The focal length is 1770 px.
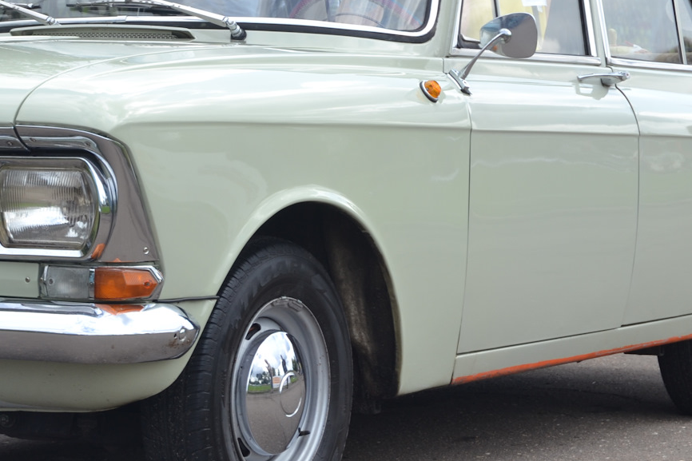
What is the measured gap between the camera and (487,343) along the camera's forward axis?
515 cm

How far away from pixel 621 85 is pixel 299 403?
6.33ft

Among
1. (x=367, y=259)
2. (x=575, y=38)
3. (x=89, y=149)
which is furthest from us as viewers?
(x=575, y=38)

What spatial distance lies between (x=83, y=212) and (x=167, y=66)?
1.63 ft

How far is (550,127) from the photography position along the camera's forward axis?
535 cm

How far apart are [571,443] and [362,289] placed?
1.59 metres

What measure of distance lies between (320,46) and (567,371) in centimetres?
330

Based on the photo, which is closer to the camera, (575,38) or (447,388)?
(575,38)

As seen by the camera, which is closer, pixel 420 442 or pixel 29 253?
pixel 29 253

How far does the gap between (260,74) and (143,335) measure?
2.75ft

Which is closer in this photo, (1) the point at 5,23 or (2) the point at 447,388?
(1) the point at 5,23

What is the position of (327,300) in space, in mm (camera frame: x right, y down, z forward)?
(-48, 176, 4512)

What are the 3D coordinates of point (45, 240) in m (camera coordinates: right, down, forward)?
(-0.67, 0.02, 3.92)

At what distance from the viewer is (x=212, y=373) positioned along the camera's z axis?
4.13 metres

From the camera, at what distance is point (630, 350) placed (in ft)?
19.7

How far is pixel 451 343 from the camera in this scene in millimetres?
4994

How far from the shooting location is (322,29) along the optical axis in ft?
16.2

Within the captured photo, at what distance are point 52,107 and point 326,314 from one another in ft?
3.36

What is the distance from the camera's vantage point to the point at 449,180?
489 cm

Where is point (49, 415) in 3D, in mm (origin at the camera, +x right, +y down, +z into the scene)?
(-717, 448, 4270)

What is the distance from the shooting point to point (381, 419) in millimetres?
6392

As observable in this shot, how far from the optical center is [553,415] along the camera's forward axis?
6647 millimetres

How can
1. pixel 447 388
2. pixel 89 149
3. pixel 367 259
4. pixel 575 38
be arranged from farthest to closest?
pixel 447 388 > pixel 575 38 > pixel 367 259 > pixel 89 149
